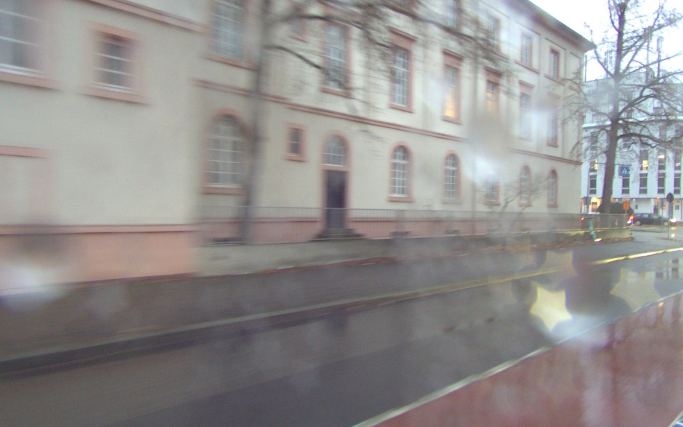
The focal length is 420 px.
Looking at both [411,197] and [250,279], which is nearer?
[250,279]

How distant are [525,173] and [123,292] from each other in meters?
23.0

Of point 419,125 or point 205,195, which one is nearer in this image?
point 205,195

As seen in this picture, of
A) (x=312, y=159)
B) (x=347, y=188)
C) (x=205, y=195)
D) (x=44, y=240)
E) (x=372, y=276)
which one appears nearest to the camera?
(x=44, y=240)

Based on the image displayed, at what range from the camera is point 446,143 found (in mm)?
19777

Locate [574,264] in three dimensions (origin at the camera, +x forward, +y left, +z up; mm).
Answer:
(12079, -6727, -1421)

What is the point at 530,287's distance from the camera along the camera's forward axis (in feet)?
28.5

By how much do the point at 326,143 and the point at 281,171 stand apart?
2.59 m

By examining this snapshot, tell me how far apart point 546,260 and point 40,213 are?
40.6 feet

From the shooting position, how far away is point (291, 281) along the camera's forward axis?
826 cm

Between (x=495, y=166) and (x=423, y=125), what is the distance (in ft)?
20.8

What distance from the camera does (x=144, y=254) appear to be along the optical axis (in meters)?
7.78

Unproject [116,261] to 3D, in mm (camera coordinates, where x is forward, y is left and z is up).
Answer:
(7451, 3907, -798)

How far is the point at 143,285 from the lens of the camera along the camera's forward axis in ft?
24.5

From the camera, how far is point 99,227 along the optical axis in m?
7.26

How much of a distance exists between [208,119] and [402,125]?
8.51 metres

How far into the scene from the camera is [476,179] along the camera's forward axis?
2120 centimetres

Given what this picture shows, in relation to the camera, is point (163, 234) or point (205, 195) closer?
point (163, 234)

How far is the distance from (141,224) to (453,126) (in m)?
16.0

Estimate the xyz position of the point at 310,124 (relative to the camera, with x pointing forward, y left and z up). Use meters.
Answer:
(15.02, 1.10, 3.05)

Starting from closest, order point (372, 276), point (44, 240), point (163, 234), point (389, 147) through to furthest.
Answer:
point (44, 240) → point (163, 234) → point (372, 276) → point (389, 147)

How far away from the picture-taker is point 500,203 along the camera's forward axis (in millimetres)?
22793

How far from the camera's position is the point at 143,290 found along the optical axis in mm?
7215
